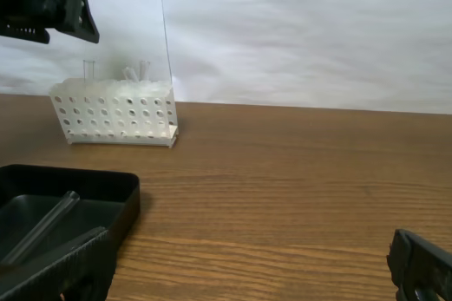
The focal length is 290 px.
Prompt: if the hand moves 300 mm straight ahead, does it still fall short of the black tray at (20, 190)
Response: no

Prompt: What lateral offset separates the black tray from the gripper's fingertips, in mm? Use signs: + is right.
Response: -296

